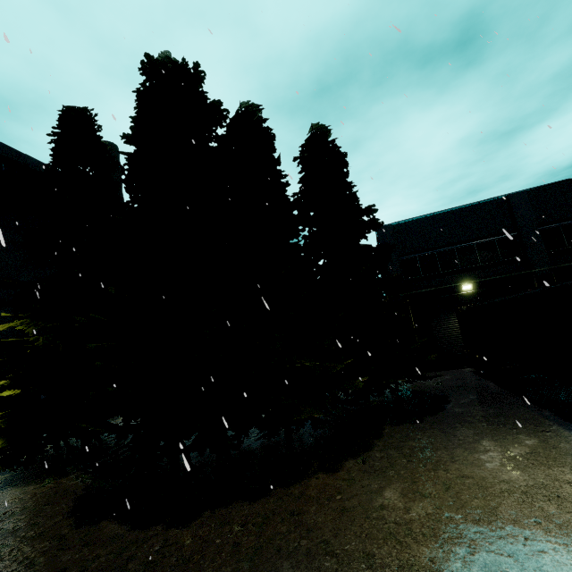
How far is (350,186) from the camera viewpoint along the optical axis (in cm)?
1452

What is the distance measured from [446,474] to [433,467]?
349mm

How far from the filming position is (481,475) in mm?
5695

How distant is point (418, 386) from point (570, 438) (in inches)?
312

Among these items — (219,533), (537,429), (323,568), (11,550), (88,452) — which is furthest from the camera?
(88,452)

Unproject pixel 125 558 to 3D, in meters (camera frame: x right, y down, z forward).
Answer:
(-2.72, 4.61, 4.84)

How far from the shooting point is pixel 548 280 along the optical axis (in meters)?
16.7

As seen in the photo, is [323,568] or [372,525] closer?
[323,568]

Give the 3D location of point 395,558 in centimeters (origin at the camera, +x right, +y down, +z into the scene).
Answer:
(153, 380, 400)

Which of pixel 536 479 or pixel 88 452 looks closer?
pixel 536 479

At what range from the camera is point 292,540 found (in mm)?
4664

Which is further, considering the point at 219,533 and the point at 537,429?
the point at 537,429

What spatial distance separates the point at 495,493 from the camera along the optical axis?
5.07 meters

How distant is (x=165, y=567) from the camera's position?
14.7 feet

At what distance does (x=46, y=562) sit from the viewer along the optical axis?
504 centimetres

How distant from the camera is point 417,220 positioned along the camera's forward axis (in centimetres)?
1969

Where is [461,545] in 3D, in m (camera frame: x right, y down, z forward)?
(2.48, 3.67, 4.04)

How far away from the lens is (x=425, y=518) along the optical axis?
4699 mm

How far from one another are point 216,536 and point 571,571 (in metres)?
5.01

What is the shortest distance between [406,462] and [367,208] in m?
10.2

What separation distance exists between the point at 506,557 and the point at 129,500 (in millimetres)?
7534

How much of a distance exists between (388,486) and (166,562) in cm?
419

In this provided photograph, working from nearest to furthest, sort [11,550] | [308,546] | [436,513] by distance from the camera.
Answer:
[308,546] < [436,513] < [11,550]
